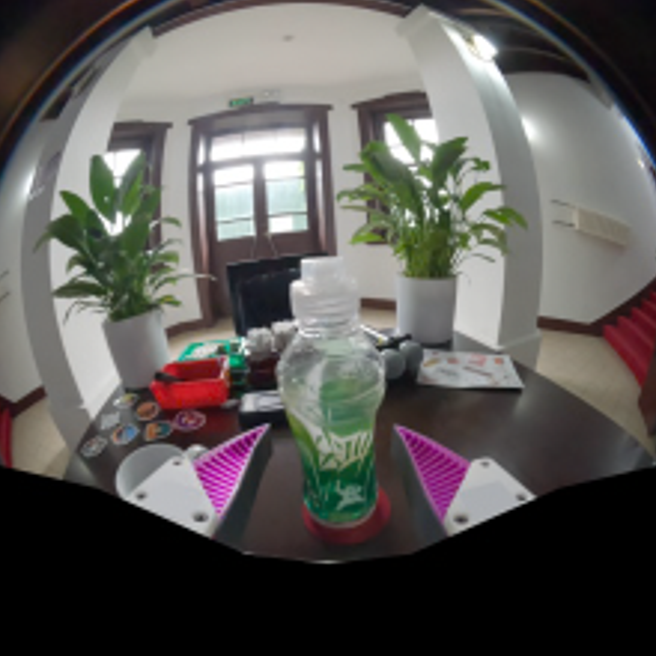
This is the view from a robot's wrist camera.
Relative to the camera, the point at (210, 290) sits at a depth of 3.3m.
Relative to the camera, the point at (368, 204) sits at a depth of 3.1m.
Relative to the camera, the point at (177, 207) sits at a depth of 2.6m.
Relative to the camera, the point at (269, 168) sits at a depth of 3.1m.
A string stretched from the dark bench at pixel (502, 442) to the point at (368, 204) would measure 3.3m.
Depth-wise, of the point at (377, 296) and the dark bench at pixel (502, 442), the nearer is the dark bench at pixel (502, 442).
